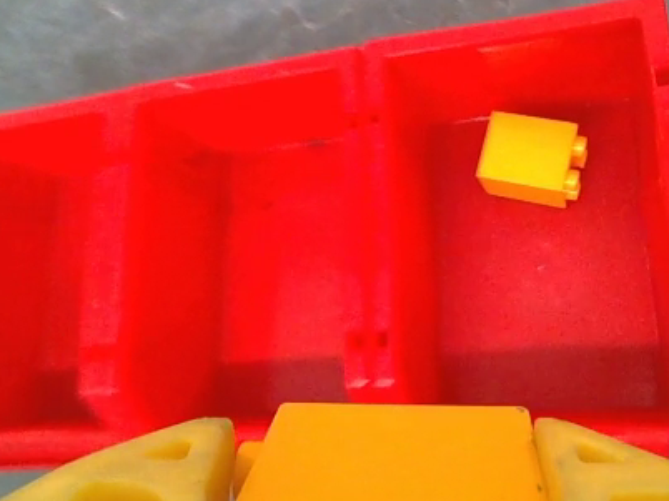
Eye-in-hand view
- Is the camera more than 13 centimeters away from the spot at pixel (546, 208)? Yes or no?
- Yes.
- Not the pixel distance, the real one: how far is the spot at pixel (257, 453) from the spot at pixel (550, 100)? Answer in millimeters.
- About 260 millimeters.
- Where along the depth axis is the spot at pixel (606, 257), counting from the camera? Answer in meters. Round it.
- About 0.29 meters.
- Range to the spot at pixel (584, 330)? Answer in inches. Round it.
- About 11 inches.
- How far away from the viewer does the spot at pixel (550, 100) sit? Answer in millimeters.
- About 297 millimeters.
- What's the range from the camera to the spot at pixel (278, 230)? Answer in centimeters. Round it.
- About 35 centimeters.
